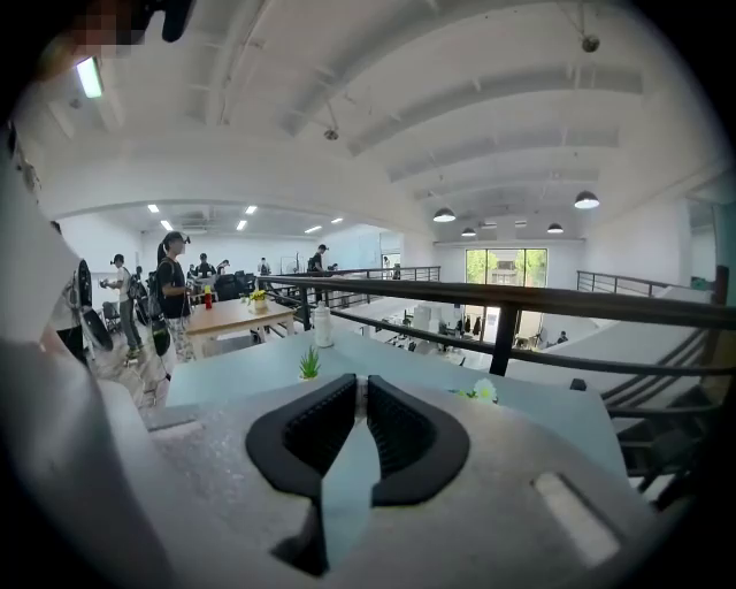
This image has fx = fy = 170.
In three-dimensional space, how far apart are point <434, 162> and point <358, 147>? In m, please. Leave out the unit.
1.78

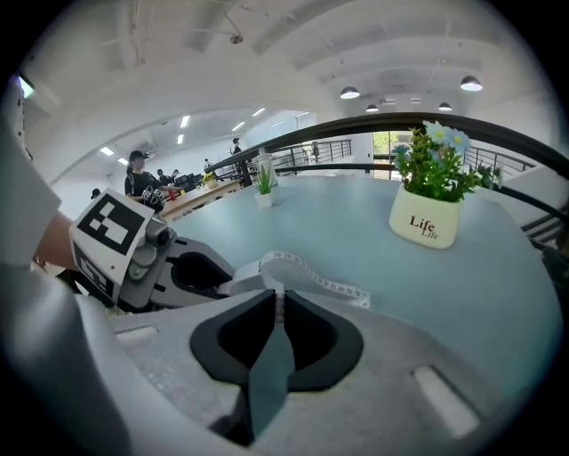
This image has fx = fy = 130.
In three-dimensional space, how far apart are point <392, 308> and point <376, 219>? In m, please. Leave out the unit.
0.19

